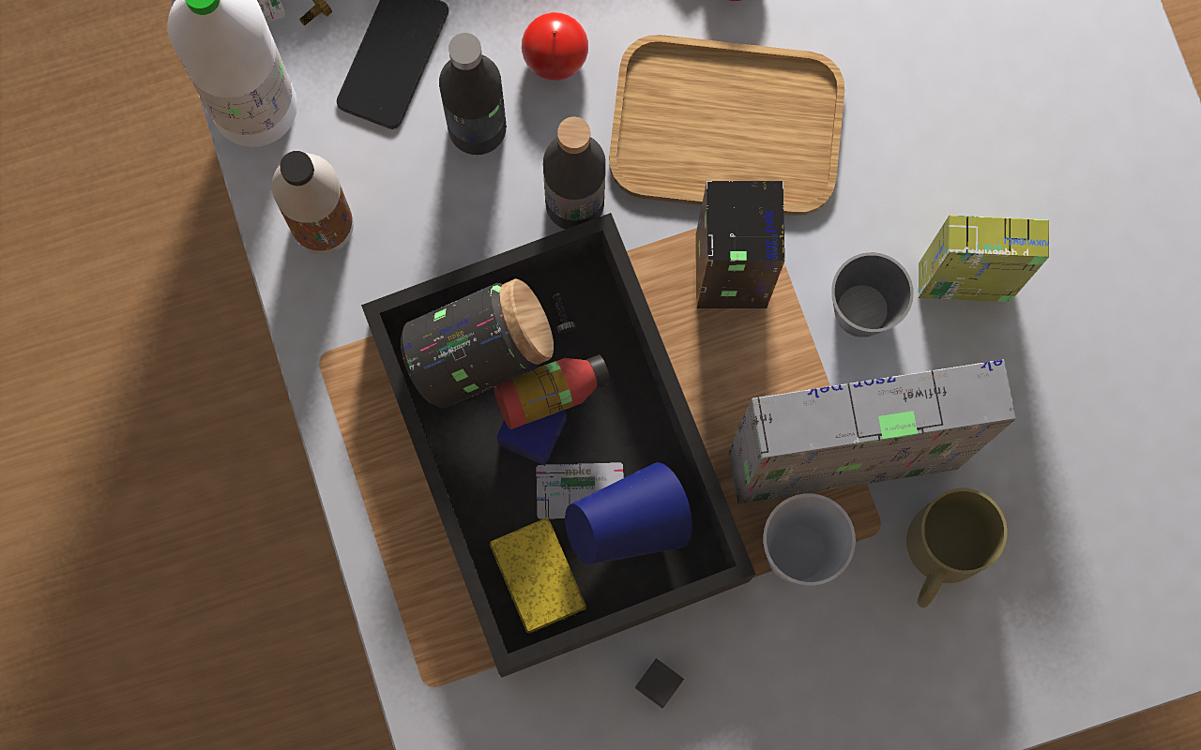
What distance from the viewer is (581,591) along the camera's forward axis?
2049 mm

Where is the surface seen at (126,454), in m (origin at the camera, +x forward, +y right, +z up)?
(2.802, -0.635, -0.106)

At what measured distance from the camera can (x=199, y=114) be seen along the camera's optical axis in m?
2.896

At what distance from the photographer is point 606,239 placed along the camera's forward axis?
2045mm

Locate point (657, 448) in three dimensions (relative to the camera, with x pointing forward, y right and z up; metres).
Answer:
(2.077, 0.056, -0.073)

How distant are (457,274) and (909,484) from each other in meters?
0.493

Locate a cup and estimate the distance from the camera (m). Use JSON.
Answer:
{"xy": [809, 539], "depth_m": 2.059}

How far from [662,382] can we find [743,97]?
330mm

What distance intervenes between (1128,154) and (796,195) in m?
0.345

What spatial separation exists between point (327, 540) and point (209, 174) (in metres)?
0.535

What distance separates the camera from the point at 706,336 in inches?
82.79

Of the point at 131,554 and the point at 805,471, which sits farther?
the point at 131,554

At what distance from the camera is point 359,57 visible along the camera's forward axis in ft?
7.052

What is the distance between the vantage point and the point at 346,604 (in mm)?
2765

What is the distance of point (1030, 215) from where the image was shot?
6.992ft

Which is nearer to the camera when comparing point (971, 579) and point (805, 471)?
point (805, 471)

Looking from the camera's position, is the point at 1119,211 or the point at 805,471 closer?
the point at 805,471

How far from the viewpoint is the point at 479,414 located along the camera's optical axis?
2083 mm
